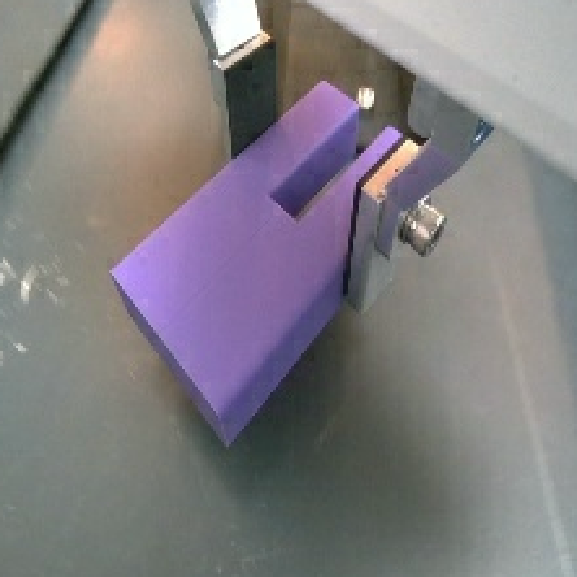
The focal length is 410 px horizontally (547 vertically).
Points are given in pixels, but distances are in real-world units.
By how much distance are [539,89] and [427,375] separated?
107 mm

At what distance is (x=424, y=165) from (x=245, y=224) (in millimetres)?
62

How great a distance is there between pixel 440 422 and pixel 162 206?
146mm

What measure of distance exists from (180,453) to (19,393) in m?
0.068

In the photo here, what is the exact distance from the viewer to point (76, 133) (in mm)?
230

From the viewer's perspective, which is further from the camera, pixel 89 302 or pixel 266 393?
pixel 89 302

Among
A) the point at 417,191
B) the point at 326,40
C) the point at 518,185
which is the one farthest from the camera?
the point at 326,40

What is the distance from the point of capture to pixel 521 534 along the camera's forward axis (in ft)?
0.421

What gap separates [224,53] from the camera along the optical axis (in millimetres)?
142

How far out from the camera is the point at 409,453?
141mm

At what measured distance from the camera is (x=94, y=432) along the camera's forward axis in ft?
0.481

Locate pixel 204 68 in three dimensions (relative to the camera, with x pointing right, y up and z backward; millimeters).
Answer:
(-54, 104, -258)

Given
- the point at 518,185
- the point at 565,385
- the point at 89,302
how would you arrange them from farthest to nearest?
the point at 518,185 > the point at 89,302 > the point at 565,385

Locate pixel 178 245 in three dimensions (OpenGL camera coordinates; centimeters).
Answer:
(-3.8, 1.1, -13.8)

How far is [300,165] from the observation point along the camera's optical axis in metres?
0.155

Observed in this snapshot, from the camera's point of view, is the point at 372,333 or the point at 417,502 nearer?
the point at 417,502

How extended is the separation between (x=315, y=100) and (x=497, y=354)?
10.7 cm

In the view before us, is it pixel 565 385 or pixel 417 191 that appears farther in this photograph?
pixel 565 385

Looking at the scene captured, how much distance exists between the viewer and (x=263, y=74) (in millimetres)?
151

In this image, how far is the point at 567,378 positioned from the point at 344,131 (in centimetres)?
11.3

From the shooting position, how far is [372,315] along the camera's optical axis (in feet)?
0.552

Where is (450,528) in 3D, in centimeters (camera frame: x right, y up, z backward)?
(5.2, -5.8, -12.9)

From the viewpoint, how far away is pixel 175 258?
5.33 inches
